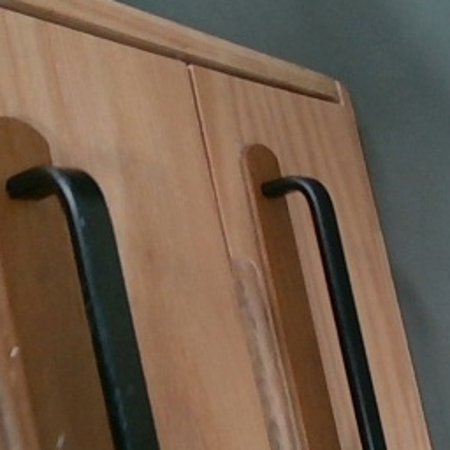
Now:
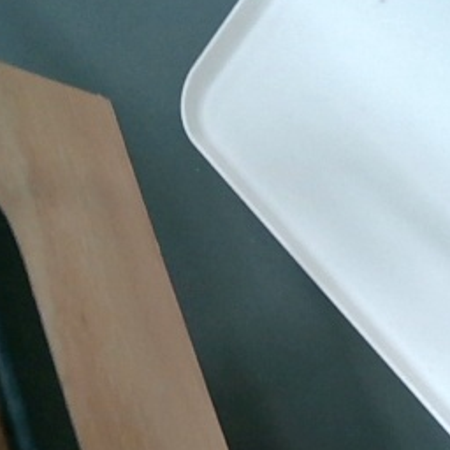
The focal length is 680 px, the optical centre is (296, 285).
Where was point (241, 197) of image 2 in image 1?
out of view
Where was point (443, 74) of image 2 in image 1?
out of view
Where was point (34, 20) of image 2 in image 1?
out of view
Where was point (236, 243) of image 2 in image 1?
out of view
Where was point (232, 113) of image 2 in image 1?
out of view
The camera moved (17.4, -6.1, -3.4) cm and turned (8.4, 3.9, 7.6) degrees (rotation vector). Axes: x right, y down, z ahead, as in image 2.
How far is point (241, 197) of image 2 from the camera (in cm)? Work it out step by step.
Match in image 1: out of view, so can't triangulate
Estimated depth ≈ 41.8 cm
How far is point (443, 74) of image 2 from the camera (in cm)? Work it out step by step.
Match in image 1: out of view, so can't triangulate
Estimated depth ≈ 35.4 cm
